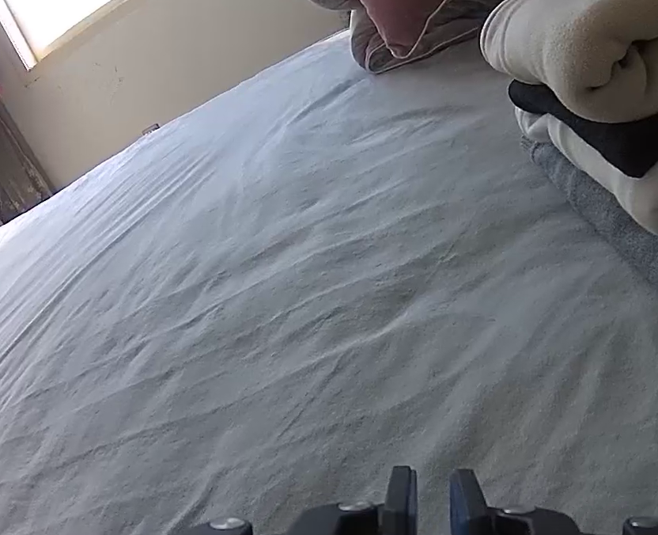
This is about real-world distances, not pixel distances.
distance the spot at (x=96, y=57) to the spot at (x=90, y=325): 225.7 centimetres.
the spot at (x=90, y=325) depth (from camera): 58.0 centimetres.
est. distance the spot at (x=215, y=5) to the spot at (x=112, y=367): 222.9 centimetres.
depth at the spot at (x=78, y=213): 115.7 centimetres.
